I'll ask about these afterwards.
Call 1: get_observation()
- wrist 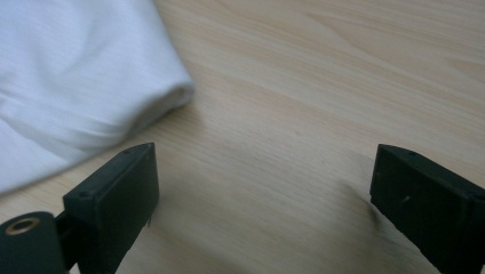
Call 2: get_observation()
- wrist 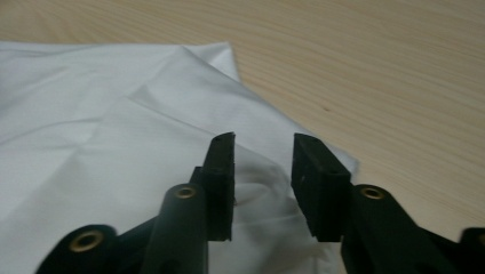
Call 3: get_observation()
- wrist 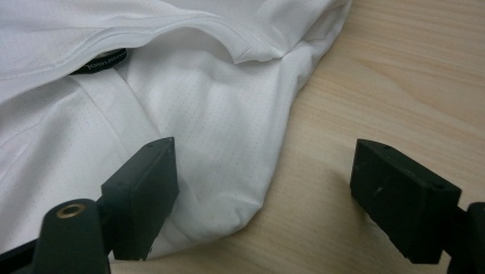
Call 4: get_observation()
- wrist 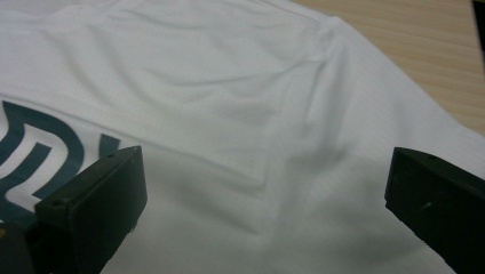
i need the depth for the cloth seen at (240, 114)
around 0.139 m

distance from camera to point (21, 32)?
around 0.168 m

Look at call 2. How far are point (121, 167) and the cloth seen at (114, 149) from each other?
around 0.016 m

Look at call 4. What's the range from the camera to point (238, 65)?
around 0.154 m

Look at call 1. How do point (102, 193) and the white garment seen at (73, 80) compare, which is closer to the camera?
point (102, 193)

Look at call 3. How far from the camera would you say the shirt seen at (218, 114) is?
around 0.105 m

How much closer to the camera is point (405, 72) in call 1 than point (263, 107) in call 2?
0.042 m

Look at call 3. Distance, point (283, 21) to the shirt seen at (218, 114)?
around 0.065 m

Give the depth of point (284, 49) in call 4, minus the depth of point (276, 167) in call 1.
0.034 m

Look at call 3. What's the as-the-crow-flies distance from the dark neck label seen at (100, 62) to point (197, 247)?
around 0.108 m

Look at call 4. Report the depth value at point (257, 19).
around 0.173 m

